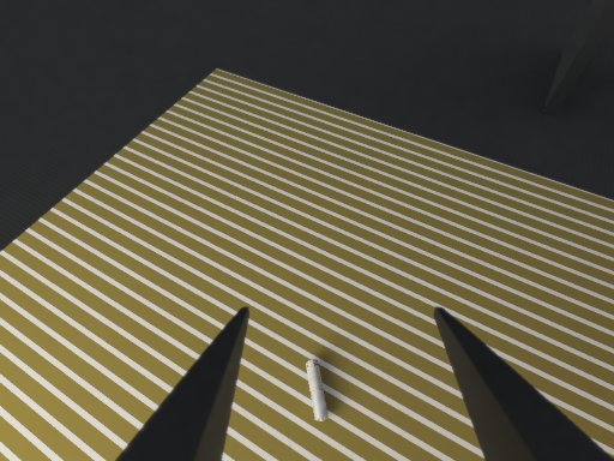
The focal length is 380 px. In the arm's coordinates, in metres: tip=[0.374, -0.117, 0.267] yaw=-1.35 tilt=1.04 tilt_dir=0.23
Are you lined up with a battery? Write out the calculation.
Battery: at (317, 390)
Spot straight below the gripper: (330, 404)
Offset right in the picture ≈ -0.011 m
Offset up in the picture ≈ 0.008 m
Picture right, in the arm's axes = (cos(yaw), sin(yaw)) = (cos(-1.35), sin(-1.35)) = (0.219, -0.976)
Picture up, in the arm's axes = (-sin(yaw), cos(yaw)) = (0.976, 0.219)
Move = offset right * picture right + offset up * picture up = -0.011 * (0.219, -0.976) + 0.008 * (0.976, 0.219) = (0.005, 0.012) m
New position = tip + move = (0.374, -0.117) + (0.005, 0.012) = (0.379, -0.105) m
Length of the move = sqrt(0.005^2 + 0.012^2) = 0.013 m
Lined up (within 0.02 m)? 0.013 < 0.02, so yes
